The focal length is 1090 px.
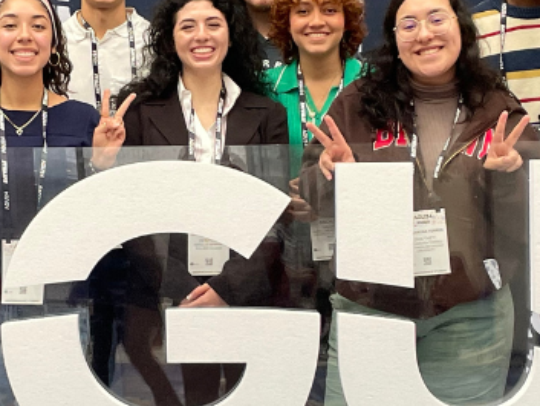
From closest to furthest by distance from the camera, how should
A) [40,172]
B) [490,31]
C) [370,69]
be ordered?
1. [40,172]
2. [370,69]
3. [490,31]

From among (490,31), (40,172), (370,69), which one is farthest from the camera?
(490,31)

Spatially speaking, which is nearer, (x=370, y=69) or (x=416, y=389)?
(x=416, y=389)

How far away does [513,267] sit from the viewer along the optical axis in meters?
1.99

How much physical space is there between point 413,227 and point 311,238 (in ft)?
0.60

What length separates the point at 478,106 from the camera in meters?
2.31

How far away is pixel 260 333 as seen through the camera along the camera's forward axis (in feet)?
6.41

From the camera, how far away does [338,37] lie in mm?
2934

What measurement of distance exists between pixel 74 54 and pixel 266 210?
1552mm

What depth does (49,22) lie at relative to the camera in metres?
2.62

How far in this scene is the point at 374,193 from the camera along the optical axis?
1962mm

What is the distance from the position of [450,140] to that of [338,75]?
2.91 feet

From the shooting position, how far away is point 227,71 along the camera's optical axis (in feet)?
9.35

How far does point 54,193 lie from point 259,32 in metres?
1.40

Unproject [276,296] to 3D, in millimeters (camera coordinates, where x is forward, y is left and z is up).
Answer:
(1970, -9, -168)

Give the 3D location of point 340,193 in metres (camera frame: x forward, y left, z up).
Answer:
(1.96, -0.12, 0.02)

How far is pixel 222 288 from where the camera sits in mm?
1956

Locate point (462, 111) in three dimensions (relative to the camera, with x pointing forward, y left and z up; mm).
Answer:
(2265, -387, 186)

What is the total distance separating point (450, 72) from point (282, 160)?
24.7 inches

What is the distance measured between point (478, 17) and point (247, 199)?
165 centimetres

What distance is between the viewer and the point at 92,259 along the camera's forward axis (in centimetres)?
192

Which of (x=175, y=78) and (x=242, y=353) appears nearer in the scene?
(x=242, y=353)
